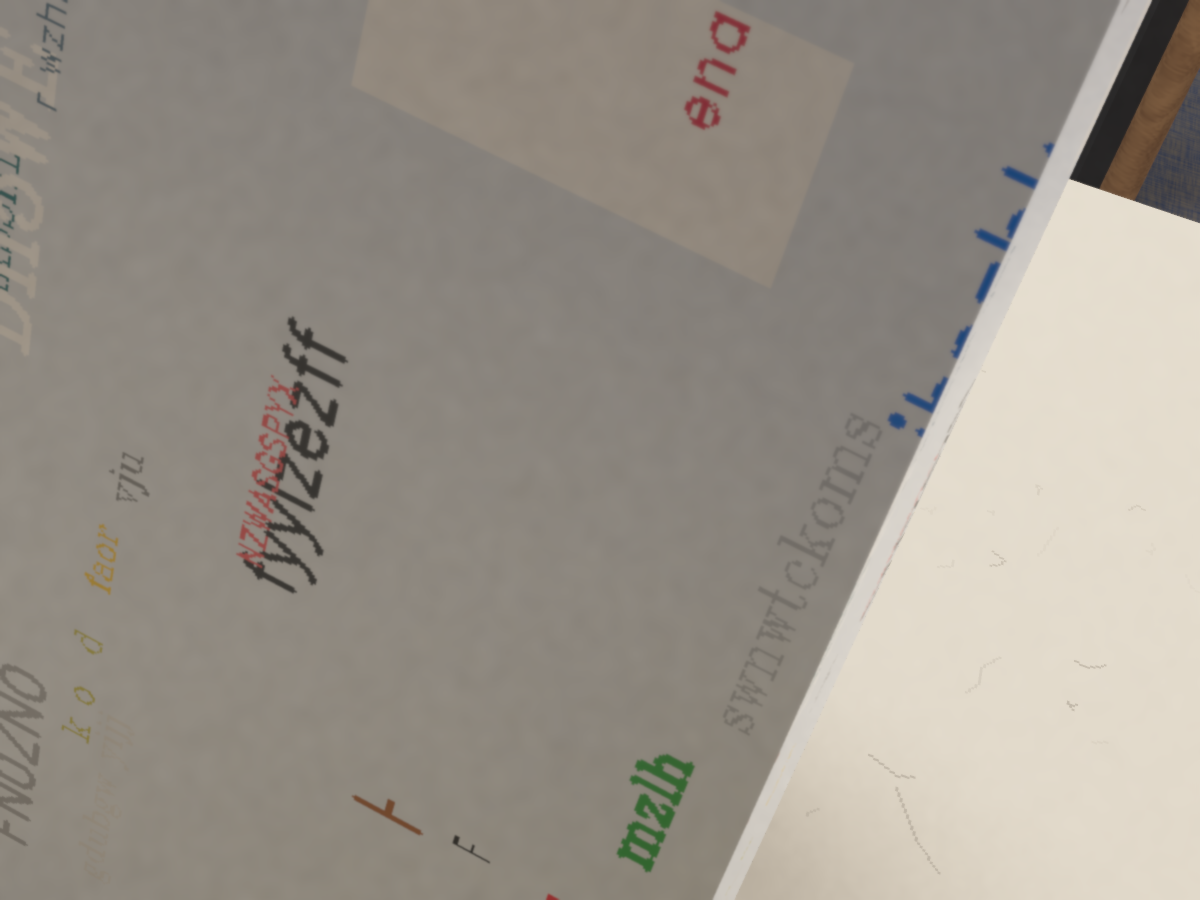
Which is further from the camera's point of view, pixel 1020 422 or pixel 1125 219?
pixel 1125 219

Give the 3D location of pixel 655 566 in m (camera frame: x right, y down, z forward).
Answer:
(0.006, 0.014, 0.275)

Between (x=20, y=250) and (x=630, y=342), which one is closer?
(x=630, y=342)

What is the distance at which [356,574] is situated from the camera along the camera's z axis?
29.7 centimetres

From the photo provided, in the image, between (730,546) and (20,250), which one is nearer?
(730,546)

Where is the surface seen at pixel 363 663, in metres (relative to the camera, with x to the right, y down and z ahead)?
(-0.031, 0.028, 0.306)

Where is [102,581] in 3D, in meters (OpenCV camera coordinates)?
(-0.067, 0.018, 0.319)

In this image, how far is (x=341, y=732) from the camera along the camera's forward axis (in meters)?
0.316

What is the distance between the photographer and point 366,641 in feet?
0.996

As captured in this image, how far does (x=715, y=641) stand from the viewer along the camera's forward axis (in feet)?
0.910

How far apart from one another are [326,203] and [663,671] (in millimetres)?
69

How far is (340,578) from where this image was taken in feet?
0.981

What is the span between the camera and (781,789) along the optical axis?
0.347 metres

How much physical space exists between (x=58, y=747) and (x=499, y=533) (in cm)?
9.8

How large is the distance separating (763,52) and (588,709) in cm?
9.6

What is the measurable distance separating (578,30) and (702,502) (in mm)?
57

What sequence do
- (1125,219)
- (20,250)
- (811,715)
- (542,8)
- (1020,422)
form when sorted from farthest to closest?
1. (1125,219)
2. (1020,422)
3. (811,715)
4. (20,250)
5. (542,8)

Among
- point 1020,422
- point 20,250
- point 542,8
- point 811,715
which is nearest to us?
point 542,8

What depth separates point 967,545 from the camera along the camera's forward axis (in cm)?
52.1

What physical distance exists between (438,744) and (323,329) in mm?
63

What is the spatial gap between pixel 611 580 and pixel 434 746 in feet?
0.147

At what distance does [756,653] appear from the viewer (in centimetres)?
27.6

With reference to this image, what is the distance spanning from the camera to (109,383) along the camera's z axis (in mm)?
297
